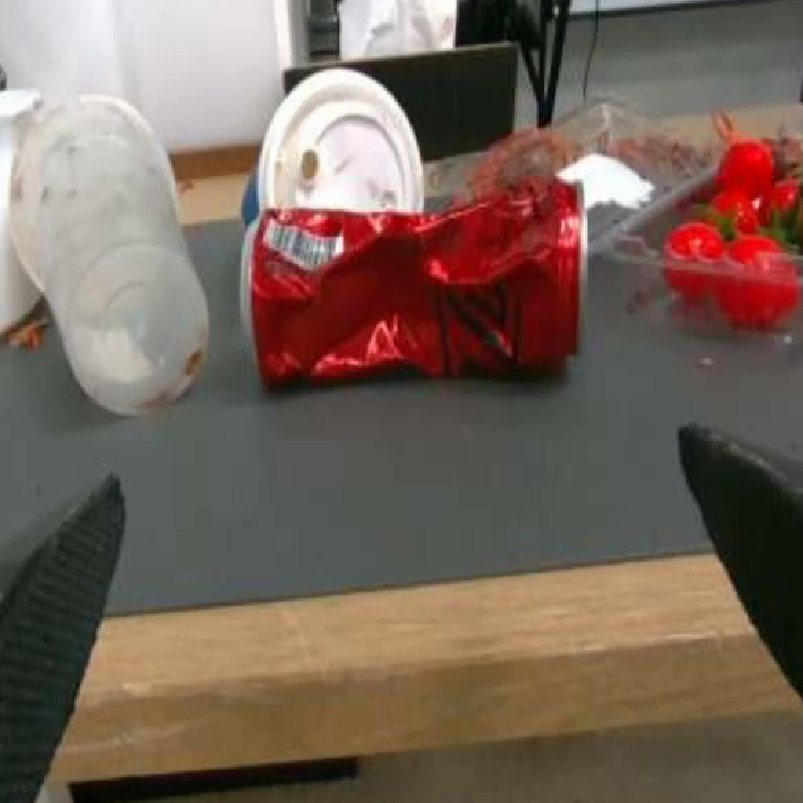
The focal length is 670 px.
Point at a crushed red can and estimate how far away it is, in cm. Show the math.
Location: (473, 288)
Endpoints: (243, 290), (584, 275)
Apparent span = √((584 - 243)² + (290 - 275)²) = 341 px
Actual span ≈ 12.8 cm
Depth = focal length × actual span / apparent span = 670 × 12.8 / 341 = 25.1 cm
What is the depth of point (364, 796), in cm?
107.5
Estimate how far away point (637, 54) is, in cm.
261.8
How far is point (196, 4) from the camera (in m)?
0.687
